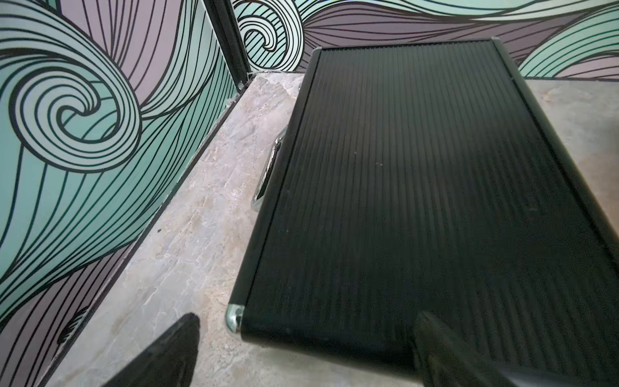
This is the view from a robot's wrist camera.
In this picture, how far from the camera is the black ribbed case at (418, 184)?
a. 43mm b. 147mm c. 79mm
b. 147mm
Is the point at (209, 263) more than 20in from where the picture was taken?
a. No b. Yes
a. No
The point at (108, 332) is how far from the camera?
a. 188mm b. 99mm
a. 188mm
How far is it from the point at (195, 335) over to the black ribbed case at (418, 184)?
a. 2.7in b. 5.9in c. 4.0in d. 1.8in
b. 5.9in
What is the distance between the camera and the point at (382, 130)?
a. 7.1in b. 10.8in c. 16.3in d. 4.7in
a. 7.1in
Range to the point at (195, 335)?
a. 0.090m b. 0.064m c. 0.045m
a. 0.090m
